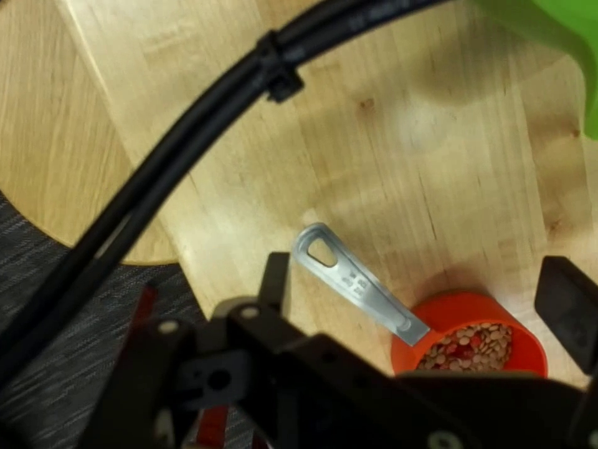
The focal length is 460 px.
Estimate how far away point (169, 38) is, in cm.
19.8
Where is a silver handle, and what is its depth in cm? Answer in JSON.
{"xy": [347, 276], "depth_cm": 20.7}
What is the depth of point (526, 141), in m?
0.229
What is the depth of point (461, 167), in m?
0.229
